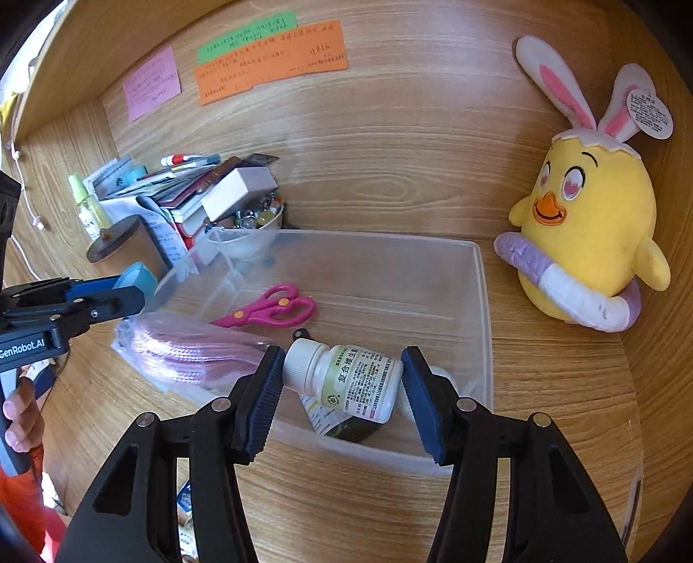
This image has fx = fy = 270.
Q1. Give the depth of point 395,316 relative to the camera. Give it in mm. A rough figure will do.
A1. 239 millimeters

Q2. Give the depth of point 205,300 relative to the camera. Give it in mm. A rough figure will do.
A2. 257 millimeters

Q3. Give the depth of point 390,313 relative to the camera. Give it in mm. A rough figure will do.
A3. 243 millimeters

